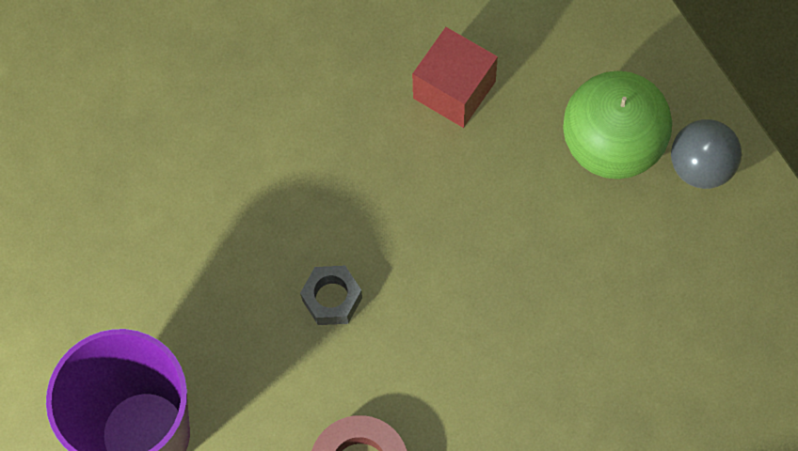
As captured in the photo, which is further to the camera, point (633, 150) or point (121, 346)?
point (633, 150)

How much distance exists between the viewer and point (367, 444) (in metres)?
1.008

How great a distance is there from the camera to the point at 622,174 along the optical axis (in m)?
1.027

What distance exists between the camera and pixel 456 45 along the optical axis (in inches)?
41.37

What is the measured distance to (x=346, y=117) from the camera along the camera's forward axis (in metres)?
1.078

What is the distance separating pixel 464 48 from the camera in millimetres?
1050

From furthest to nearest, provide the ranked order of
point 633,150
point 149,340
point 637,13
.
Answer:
1. point 637,13
2. point 633,150
3. point 149,340

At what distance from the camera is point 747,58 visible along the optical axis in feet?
5.950

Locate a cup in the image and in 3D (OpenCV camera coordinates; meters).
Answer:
(119, 395), at (-0.166, 0.101, 1.006)

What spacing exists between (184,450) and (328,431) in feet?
0.285

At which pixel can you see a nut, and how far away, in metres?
(327, 278), 1.030 metres

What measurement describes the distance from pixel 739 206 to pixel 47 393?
435 mm

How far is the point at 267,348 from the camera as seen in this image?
102.9 centimetres

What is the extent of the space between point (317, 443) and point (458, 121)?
0.225m

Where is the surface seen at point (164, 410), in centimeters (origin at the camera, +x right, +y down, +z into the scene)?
(-14.0, 11.1, 101.4)

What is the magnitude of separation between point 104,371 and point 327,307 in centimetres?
13.9

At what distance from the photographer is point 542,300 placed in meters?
1.035

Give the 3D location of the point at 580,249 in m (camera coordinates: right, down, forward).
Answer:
(0.112, 0.015, 1.046)

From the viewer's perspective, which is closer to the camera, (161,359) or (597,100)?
(161,359)
